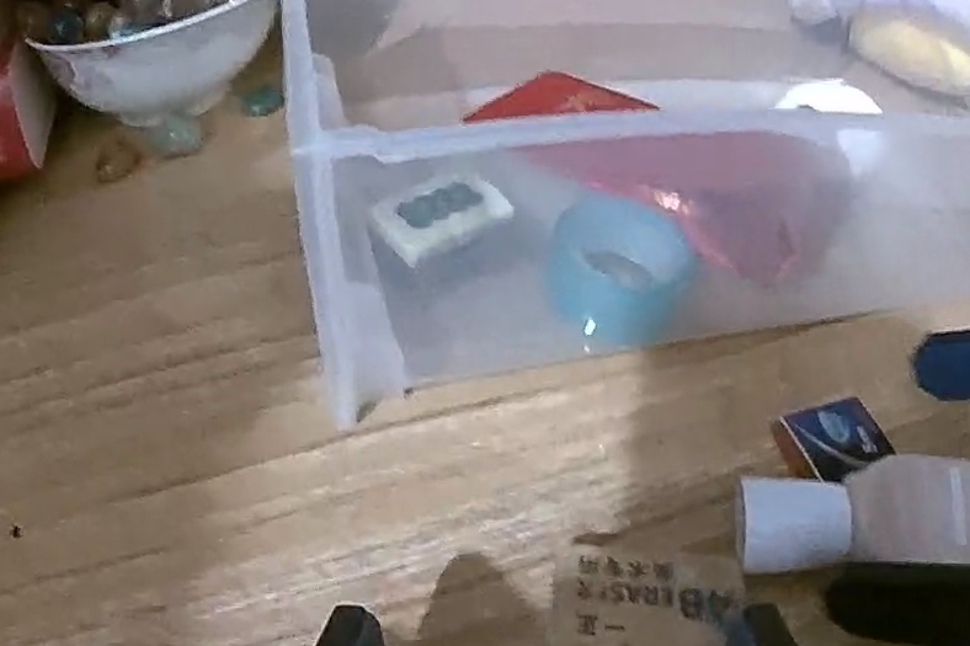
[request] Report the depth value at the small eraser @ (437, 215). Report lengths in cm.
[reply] About 13.8 cm
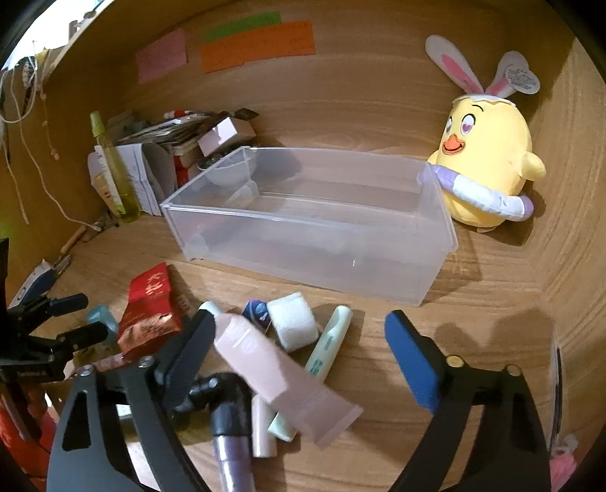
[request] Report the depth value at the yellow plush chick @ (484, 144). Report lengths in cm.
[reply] About 17.0 cm
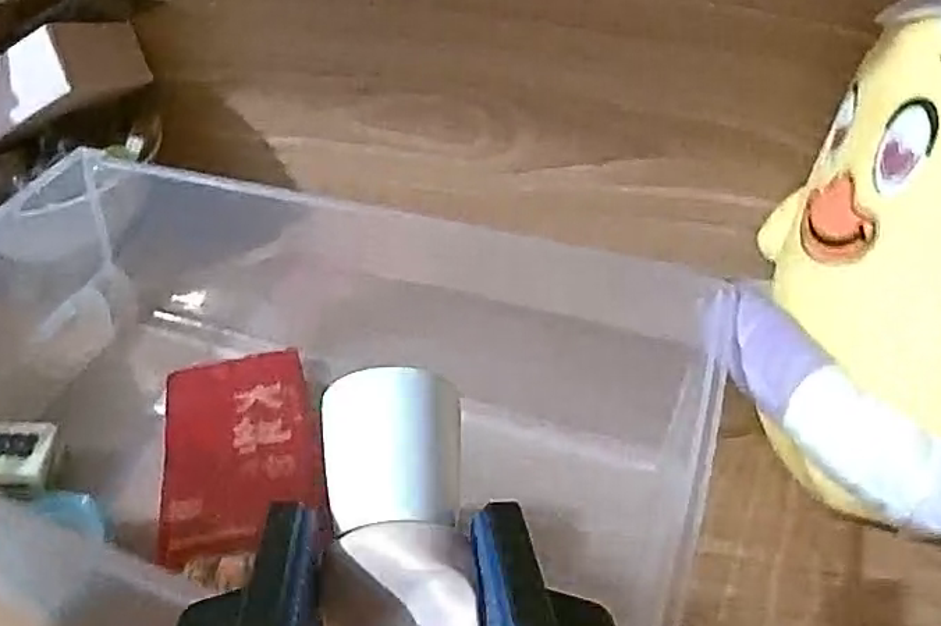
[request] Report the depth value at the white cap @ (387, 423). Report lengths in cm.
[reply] About 12.4 cm
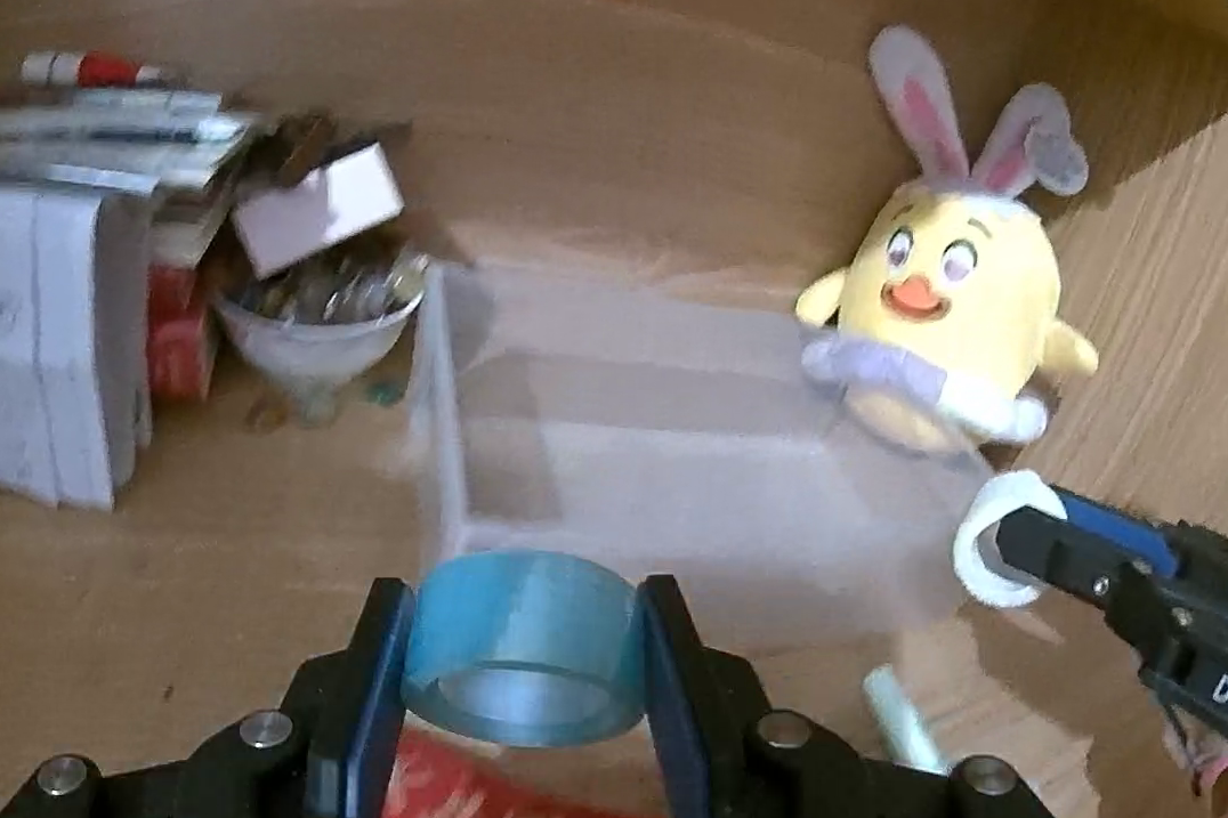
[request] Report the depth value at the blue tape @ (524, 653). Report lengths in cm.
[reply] About 9.2 cm
